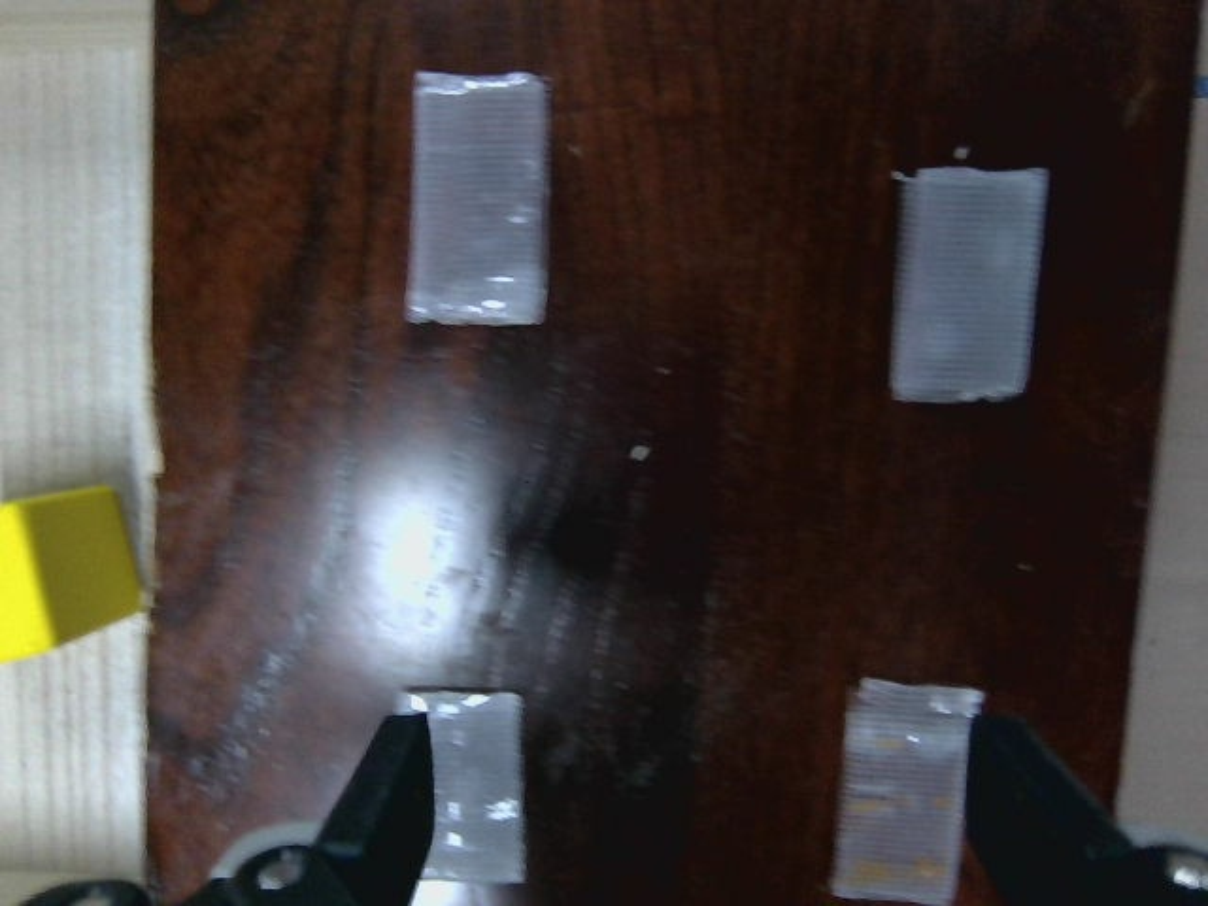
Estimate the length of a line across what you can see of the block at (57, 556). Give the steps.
Physical size ≈ 4.6 cm
Opposite edges: (46, 495), (72, 638)
Apparent size = √((72 - 46)² + (638 - 495)²) = 145 px
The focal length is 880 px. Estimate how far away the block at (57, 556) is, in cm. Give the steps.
Depth = focal length · physical size / apparent size = 880 · 4.6 / 145 = 27.9 cm
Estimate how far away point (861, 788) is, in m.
0.23
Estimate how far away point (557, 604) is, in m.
0.22
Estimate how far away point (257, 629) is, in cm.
22.3
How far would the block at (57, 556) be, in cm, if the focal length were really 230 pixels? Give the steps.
Depth = focal length · physical size / apparent size = 230 · 4.6 / 145 = 7.3 cm
